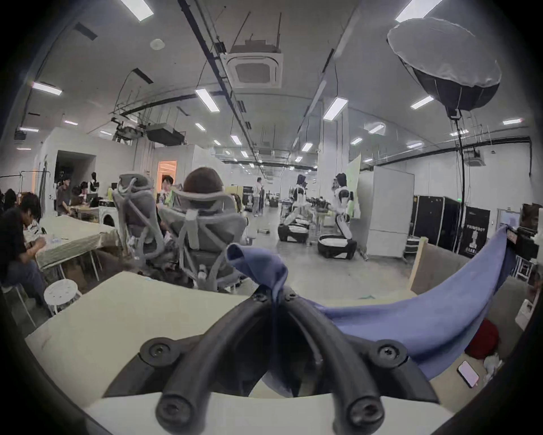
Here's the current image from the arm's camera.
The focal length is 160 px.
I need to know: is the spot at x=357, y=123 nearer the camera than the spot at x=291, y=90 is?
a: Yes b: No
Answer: b
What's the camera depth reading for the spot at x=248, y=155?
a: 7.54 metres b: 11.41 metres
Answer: a
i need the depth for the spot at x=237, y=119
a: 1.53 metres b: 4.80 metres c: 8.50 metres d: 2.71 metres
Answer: b
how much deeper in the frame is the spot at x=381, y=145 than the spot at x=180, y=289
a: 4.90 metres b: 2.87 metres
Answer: a
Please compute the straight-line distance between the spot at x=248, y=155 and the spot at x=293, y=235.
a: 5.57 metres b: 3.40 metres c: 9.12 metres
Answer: a
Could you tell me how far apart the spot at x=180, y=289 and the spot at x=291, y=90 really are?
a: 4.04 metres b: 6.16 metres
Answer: b
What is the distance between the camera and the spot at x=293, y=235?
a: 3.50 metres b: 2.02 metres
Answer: a
